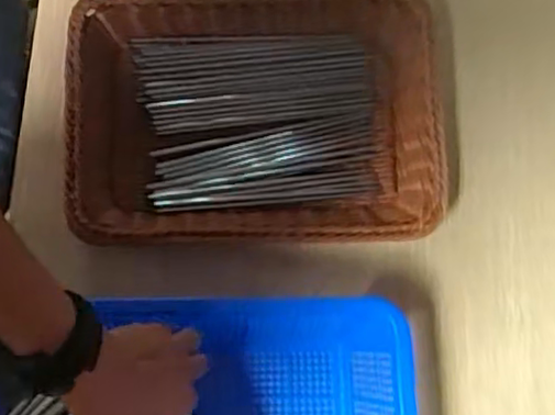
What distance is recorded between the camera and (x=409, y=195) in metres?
0.696

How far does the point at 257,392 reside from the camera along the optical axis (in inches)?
26.81

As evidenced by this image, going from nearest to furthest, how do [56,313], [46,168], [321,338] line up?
[56,313]
[321,338]
[46,168]

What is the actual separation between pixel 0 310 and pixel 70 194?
0.231m

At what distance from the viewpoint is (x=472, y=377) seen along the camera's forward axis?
721 millimetres

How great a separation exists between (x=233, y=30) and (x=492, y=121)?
283 millimetres

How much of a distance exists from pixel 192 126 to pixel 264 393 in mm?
260

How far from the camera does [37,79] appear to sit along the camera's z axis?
74.7cm

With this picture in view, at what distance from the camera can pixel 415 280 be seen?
28.39 inches

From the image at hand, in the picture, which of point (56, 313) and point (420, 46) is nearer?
point (56, 313)

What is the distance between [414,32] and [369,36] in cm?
4.2

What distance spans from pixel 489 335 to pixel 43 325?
45.8 cm

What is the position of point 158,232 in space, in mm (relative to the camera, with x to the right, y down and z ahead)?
(-105, 22, 636)

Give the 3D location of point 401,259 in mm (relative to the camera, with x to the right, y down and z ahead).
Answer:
(119, 50, 719)

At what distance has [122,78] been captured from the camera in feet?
2.230

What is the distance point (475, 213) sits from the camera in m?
0.736

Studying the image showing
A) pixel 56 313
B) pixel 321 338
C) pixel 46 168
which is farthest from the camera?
pixel 46 168

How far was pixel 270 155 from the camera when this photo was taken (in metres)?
0.701

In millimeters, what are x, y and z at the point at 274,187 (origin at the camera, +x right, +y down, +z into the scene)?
(-4, -20, 696)

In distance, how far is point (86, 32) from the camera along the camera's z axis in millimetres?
668

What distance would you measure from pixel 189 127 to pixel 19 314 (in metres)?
0.314

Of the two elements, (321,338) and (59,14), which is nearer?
(321,338)
